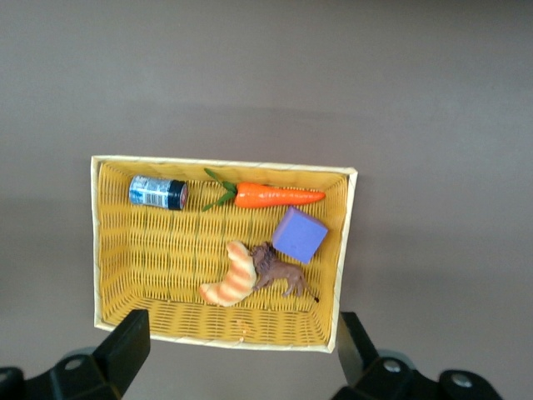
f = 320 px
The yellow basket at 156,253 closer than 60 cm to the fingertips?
yes
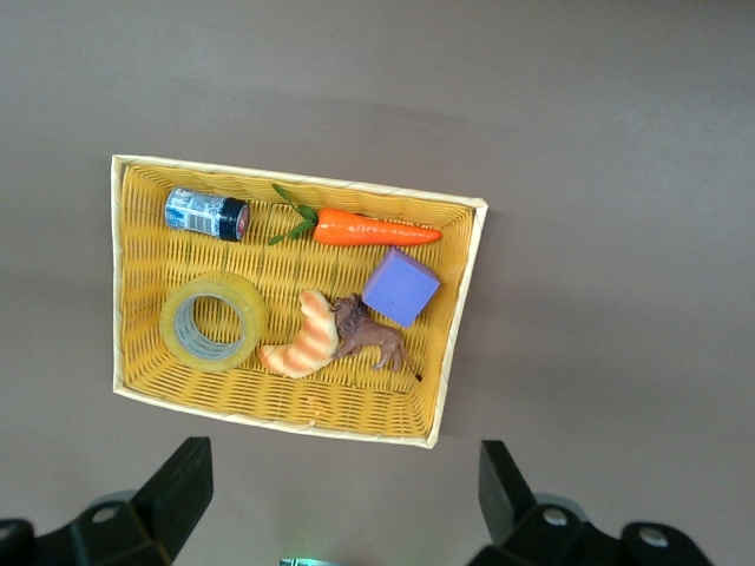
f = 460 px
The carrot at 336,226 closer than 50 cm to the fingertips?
yes
